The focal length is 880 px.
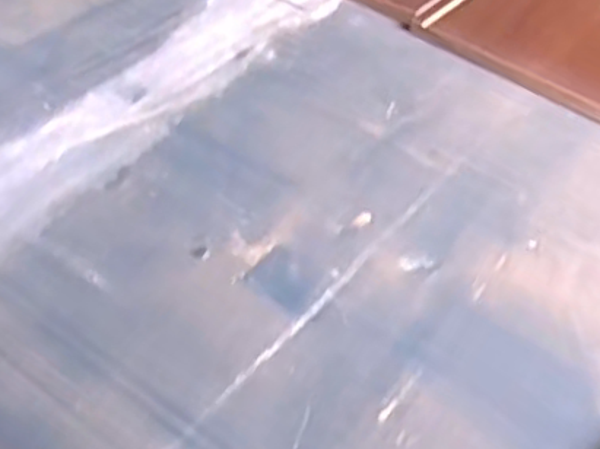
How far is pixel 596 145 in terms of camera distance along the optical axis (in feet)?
2.977

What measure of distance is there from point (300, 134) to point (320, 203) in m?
0.096

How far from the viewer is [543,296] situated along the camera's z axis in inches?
30.29

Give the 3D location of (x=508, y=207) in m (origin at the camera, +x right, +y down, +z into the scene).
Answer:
(0.201, -0.016, 0.836)

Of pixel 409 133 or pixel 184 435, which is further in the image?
pixel 409 133

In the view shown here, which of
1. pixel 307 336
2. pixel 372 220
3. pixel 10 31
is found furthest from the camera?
pixel 10 31

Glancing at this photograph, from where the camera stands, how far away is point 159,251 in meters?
0.784

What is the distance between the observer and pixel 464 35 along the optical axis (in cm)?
102.9

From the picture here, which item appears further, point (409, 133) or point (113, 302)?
point (409, 133)

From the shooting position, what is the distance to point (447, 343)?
0.727 meters

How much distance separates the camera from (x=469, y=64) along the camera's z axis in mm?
996

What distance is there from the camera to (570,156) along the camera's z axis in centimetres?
89.1

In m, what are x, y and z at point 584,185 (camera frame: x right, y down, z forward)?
(0.285, -0.039, 0.864)

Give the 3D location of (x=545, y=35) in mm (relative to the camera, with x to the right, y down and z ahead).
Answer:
(298, -229, 1035)

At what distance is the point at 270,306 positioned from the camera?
2.438 feet

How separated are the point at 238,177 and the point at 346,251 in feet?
0.450

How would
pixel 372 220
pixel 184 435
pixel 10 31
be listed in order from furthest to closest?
1. pixel 10 31
2. pixel 372 220
3. pixel 184 435

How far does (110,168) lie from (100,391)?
0.813ft

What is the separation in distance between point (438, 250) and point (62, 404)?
344 mm

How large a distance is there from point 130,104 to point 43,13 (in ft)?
0.650

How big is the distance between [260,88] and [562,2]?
42.3cm

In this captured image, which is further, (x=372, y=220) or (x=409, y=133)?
(x=409, y=133)

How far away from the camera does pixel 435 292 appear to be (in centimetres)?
76.6
